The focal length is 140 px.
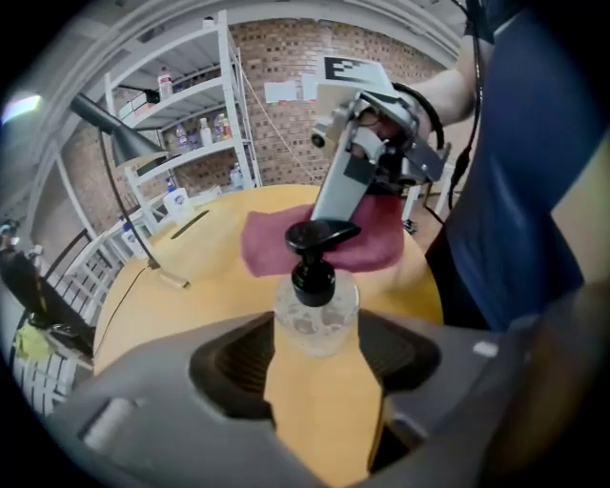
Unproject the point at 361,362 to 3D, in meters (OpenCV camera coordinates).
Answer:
(0.057, 0.139, 0.132)

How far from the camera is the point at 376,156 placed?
0.320 feet

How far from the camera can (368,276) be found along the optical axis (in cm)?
23.4

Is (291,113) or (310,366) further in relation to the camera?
(291,113)

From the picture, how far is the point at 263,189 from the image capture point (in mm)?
675

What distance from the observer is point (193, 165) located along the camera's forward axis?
1186mm

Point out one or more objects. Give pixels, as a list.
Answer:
- soap dispenser (316, 320)
- brick wall (294, 68)

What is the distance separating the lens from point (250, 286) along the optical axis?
23.3 cm

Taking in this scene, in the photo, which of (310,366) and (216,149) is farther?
(216,149)

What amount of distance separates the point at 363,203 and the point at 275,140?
159.1cm

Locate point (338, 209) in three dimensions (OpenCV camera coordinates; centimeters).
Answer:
(2.0, -2.4, 10.3)

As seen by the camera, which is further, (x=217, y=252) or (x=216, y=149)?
(x=216, y=149)

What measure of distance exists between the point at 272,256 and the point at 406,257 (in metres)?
0.265

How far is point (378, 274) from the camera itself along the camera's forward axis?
23.4cm

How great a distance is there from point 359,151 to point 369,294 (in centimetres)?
19.4

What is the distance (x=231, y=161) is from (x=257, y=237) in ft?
5.446

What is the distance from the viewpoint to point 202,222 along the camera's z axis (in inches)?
11.18

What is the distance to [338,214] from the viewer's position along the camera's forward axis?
0.105m
